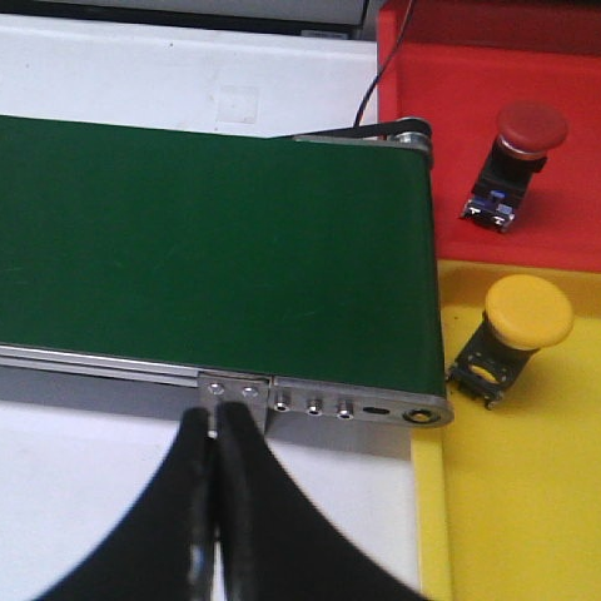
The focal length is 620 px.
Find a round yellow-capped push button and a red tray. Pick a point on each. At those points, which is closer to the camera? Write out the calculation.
Round yellow-capped push button: at (530, 313), depth ≈ 28.4 cm
Red tray: at (446, 80), depth ≈ 48.4 cm
Comparison: 28.4 < 48.4
Closer to the camera: round yellow-capped push button
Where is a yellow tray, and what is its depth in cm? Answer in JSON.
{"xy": [516, 481], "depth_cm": 31.8}
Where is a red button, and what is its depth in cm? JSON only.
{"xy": [532, 128], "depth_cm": 34.6}
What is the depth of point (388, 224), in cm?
32.2
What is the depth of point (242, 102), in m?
0.479
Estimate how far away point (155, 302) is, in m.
0.300
